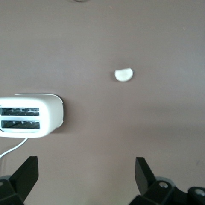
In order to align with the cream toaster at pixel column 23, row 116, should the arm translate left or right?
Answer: Left.
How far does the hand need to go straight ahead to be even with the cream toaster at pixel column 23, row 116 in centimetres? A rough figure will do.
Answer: 38 cm.
